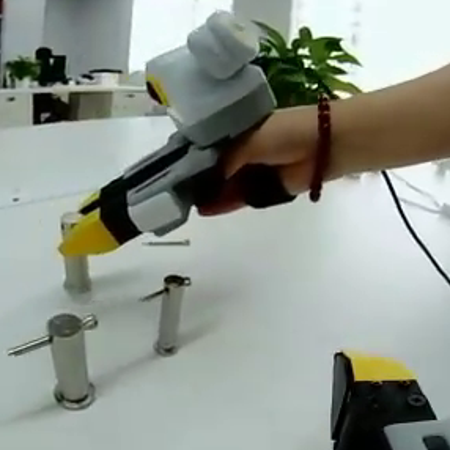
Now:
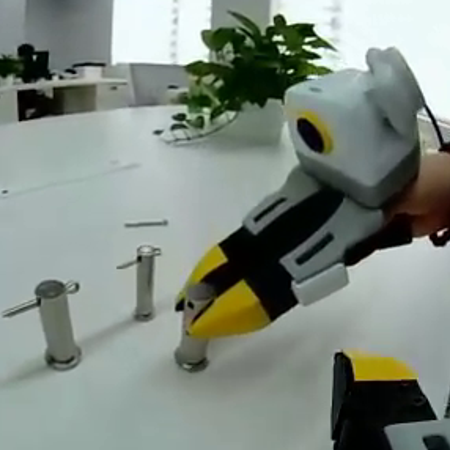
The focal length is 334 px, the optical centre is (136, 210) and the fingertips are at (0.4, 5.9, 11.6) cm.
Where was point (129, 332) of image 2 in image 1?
[150, 368]
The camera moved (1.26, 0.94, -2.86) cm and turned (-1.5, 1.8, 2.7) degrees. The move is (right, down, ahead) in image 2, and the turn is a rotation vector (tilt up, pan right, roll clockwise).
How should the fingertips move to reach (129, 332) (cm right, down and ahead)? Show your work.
Match in image 1: (150, 368)
Lens distortion: too large to triangulate
Depth ≈ 24.4 cm
Right of the camera ≈ -0.6 cm
Down from the camera ≈ 9.4 cm
Offset = (right, down, depth) - fingertips = (-0.6, 9.4, 24.4) - (0.4, 5.9, 11.6) = (-1.0, 3.5, 12.8) cm
Is that point where the fingertips would close? no
